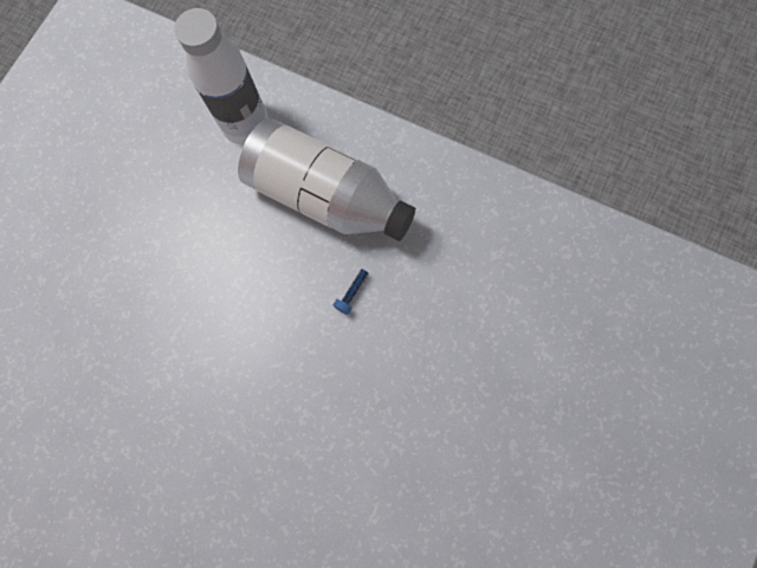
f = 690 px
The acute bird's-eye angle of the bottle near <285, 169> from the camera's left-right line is 29°.
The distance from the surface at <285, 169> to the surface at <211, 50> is 4 inches.
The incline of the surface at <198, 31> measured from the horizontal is 0°.
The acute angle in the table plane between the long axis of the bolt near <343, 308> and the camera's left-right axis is 58°.
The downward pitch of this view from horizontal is 74°.
